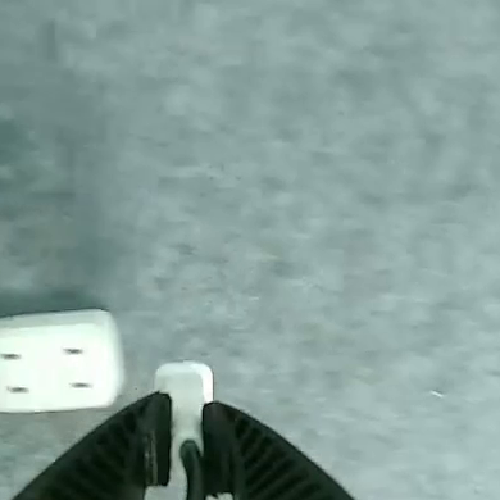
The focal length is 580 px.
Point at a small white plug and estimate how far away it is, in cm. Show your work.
Location: (55, 359)
Endpoints: (31, 314), (38, 410)
Span in pixels = sqrt((38 - 31)^2 + (410 - 314)^2) = 96 px
Real span ≈ 3.3 cm
Distance from the camera = focal length * real span / span in pixels = 580 * 3.3 / 96 = 19.9 cm
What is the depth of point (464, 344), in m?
0.213
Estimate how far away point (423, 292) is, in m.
0.209
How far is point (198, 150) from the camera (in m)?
0.196
